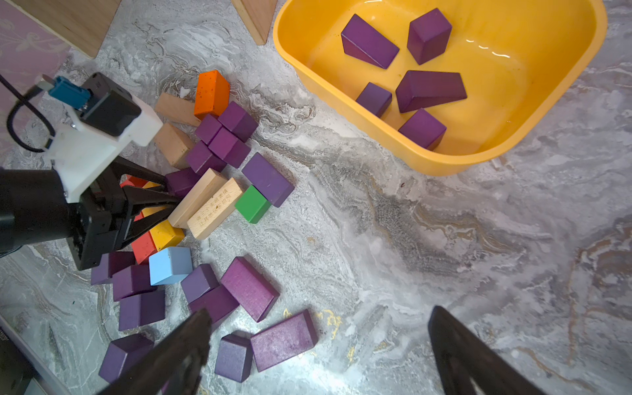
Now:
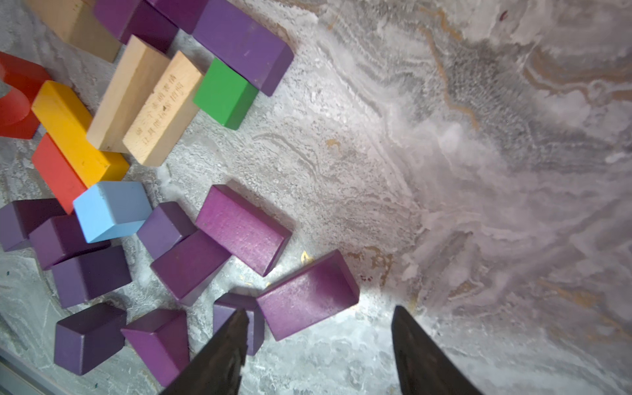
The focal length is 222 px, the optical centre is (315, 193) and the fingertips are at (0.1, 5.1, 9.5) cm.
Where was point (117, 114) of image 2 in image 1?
[190, 207]
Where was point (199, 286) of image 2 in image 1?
[213, 326]
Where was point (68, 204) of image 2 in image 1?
[140, 257]
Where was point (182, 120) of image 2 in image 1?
[225, 214]
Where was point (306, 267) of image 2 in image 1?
[285, 319]
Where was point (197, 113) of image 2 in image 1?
[234, 210]
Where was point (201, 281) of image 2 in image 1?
[215, 322]
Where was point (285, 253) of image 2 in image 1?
[274, 308]
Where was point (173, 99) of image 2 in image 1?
[223, 202]
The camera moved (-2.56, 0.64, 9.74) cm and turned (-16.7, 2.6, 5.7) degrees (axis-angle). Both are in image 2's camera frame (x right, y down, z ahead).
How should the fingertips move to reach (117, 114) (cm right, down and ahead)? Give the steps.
Same point in image 1: (190, 207)
Lens distortion: small
Corrected for the turn = (190, 207) rotated by (16.7, -2.6, -5.7) degrees = (173, 155)
Disparity in x = 173 - 117 = 56 px
Pixels from centre = 173 - 315 = -142 px
Depth = (focal length * move right - pixels from centre * move ahead) / disparity = (222 * (-2.56) - (-142) * 9.74) / 56 = (-568.32 - (-1383.08)) / 56 = 814.76 / 56 = 14.5 cm
Right of the camera: about -13.0 cm
Down from the camera: about -4.8 cm
From the fingertips = (right, down, depth) - fingertips = (-13.0, -4.8, 14.5) - (0.1, 5.1, 9.5) = (-13.1, -9.9, 5.0) cm
Between the fingers? no
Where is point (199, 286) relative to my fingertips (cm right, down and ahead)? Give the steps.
Same point in image 1: (213, 326)
Lens distortion: small, but non-square pixels can throw off triangulation
Depth by eye: about 14.9 cm
Right of the camera: about -7.8 cm
Down from the camera: about 5.8 cm
From the fingertips = (right, down, depth) - fingertips = (-7.8, 5.8, 14.9) - (0.1, 5.1, 9.5) = (-7.9, 0.7, 5.4) cm
Between the fingers? no
